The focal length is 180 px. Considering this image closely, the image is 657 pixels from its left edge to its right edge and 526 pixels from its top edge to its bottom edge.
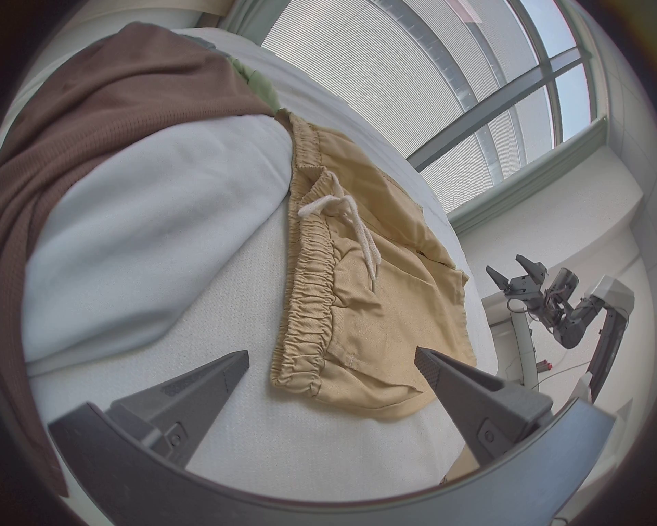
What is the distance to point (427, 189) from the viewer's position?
101.7 centimetres

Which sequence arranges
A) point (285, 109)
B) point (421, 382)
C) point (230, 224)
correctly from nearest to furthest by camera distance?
1. point (230, 224)
2. point (421, 382)
3. point (285, 109)

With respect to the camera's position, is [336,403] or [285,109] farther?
[285,109]

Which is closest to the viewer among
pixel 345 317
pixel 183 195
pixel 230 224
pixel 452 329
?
pixel 183 195

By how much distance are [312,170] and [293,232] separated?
67mm

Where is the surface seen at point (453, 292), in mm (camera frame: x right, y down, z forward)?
(293, 69, 359)

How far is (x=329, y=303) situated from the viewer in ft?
0.408

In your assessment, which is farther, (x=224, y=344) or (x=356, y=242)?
(x=356, y=242)

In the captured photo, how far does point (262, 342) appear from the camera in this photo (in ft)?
0.319

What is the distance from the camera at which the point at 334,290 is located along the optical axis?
0.132 m

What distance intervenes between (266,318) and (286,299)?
20mm

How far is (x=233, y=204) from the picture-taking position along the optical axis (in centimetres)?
10.6

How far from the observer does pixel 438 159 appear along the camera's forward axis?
3.828 feet

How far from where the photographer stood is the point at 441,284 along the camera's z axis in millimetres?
340

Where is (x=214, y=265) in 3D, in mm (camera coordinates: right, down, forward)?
(-65, 1, 91)

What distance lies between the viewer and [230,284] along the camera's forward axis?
0.331 ft

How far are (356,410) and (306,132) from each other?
0.270 m

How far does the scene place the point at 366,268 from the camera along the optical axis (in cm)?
16.5

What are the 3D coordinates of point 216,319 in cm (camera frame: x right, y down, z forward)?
(-6.2, 3.1, 8.6)

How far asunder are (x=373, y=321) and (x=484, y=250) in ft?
7.099

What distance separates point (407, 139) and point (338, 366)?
1.574 m

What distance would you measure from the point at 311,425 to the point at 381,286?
15.3 centimetres

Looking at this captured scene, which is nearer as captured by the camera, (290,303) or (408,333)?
(290,303)
